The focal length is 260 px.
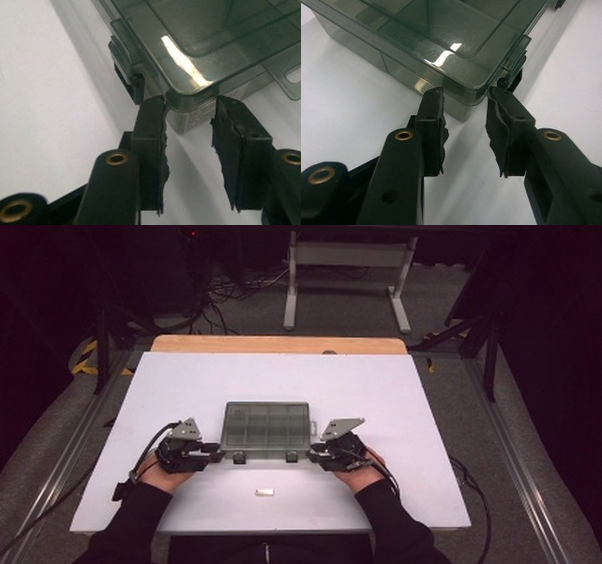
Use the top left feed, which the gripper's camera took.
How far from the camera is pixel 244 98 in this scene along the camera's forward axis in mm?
140

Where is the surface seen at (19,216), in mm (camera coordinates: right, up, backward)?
(-27, -21, -56)

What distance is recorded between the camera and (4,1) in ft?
0.594

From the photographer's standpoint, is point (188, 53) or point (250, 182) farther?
point (188, 53)

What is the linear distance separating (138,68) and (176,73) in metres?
0.025

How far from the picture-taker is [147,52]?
102 mm

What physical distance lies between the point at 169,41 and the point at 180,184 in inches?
2.60

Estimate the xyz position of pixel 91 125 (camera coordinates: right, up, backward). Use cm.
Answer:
(-3.0, -0.6, -13.8)

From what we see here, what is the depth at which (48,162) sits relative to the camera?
0.428ft

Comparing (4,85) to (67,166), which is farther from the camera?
(4,85)

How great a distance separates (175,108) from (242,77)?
0.031 meters

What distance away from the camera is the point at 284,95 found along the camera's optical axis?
0.462ft

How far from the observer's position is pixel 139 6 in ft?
0.368

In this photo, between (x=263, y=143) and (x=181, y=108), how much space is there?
38mm

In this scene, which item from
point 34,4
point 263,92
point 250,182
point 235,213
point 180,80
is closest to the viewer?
point 250,182

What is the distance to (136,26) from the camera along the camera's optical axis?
0.352 feet

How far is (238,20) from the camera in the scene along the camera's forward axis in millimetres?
108

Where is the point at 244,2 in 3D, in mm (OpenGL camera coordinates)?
(43, 50, -114)

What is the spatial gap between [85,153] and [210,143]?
0.204 ft

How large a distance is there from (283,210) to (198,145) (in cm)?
7.0

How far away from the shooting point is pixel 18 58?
0.159 meters

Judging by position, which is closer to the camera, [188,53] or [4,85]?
[188,53]

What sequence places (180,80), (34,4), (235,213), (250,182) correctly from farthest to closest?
(34,4)
(235,213)
(180,80)
(250,182)
